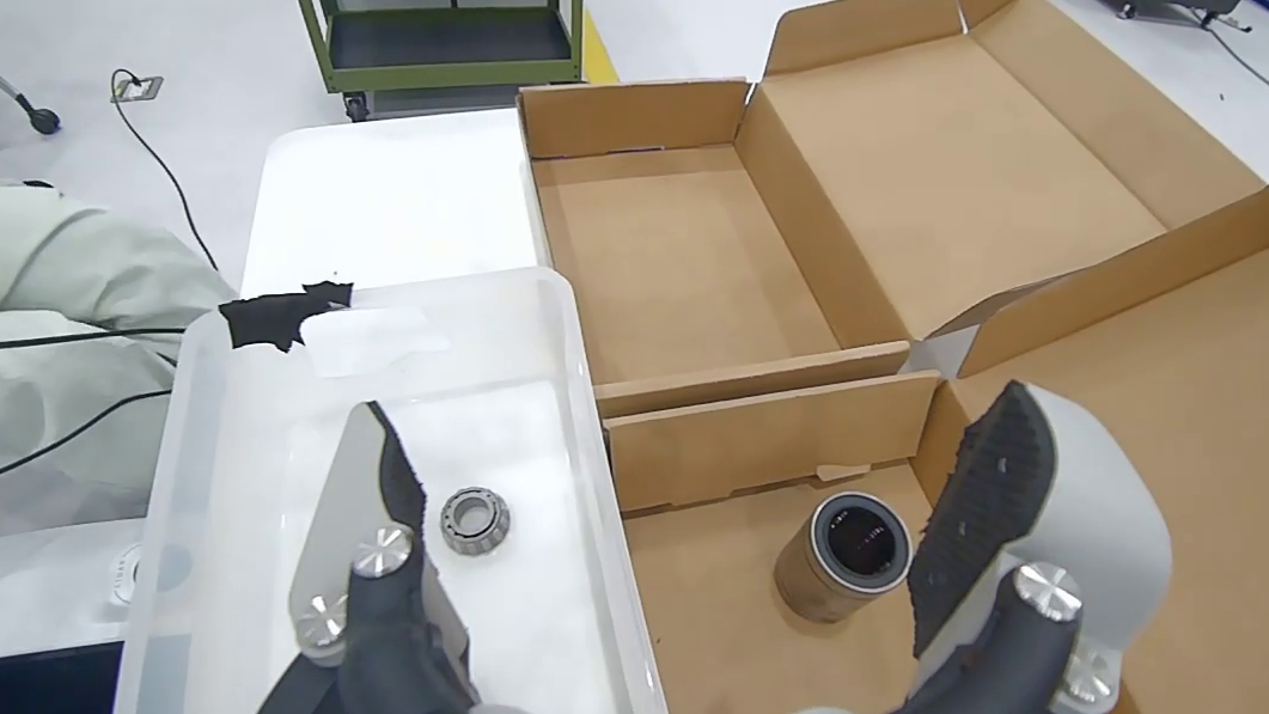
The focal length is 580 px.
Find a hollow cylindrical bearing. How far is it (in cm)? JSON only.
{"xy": [474, 519], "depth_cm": 33.2}
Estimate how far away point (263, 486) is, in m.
0.336
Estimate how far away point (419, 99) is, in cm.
154.7
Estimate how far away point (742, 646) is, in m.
0.309
